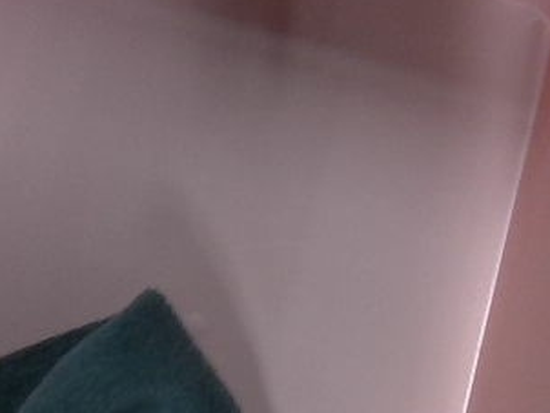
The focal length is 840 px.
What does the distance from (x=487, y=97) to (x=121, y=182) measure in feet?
0.478

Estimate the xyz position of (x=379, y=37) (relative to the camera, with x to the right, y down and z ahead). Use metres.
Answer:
(0.041, -0.066, 0.330)

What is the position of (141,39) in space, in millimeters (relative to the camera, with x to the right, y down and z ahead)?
(-50, -63, 329)

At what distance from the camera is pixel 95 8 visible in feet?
1.080

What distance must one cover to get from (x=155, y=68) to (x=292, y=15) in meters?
0.056

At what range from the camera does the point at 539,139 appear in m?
0.321

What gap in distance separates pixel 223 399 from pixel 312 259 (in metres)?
0.068

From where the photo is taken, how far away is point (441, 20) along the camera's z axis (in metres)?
0.331

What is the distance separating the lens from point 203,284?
32.6 cm

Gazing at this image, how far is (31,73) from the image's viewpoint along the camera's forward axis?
328mm

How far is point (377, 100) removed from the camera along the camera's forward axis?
32.9 centimetres

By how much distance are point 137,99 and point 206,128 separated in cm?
2.8

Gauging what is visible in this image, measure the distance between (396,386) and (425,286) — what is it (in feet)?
0.135

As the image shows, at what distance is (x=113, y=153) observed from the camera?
0.327m

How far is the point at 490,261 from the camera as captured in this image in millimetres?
328

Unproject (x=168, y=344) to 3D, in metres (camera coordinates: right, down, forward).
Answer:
(-0.034, 0.045, 0.276)

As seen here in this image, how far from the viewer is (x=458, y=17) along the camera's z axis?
33.1 cm
